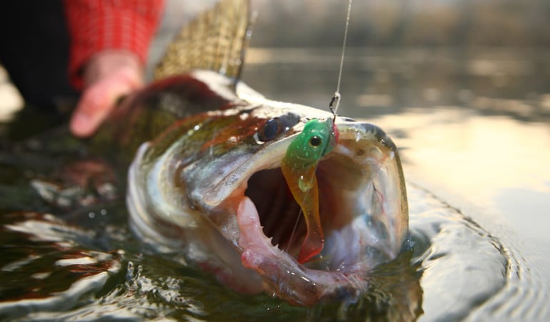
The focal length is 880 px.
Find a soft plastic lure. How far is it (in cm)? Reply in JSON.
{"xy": [306, 177], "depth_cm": 46.4}
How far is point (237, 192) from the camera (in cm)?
48.3
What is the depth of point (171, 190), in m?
0.560
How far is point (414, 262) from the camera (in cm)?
50.5
